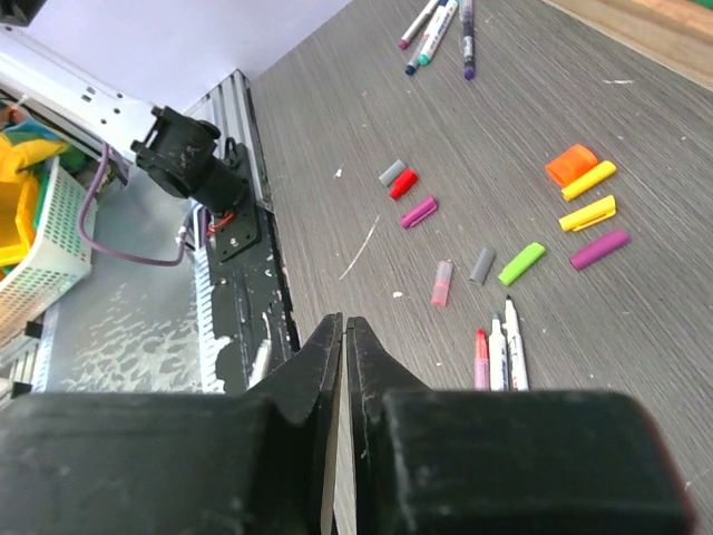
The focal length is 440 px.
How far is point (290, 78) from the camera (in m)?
0.678
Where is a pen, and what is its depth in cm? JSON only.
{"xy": [518, 370], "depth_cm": 31.7}
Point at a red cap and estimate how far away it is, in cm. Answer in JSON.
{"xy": [407, 178], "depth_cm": 44.7}
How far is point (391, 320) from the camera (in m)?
0.403
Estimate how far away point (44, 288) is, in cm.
72.5
